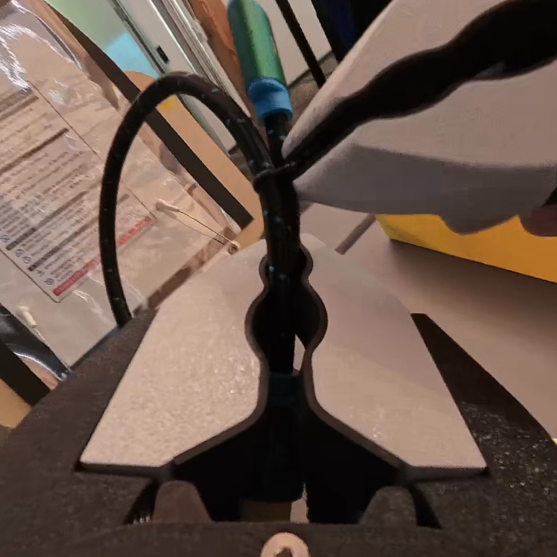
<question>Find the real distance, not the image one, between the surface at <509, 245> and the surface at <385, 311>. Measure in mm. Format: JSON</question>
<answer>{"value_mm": 344}</answer>
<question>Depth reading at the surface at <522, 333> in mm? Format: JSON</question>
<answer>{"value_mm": 358}</answer>
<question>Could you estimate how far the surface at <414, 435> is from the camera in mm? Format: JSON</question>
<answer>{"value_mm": 68}</answer>
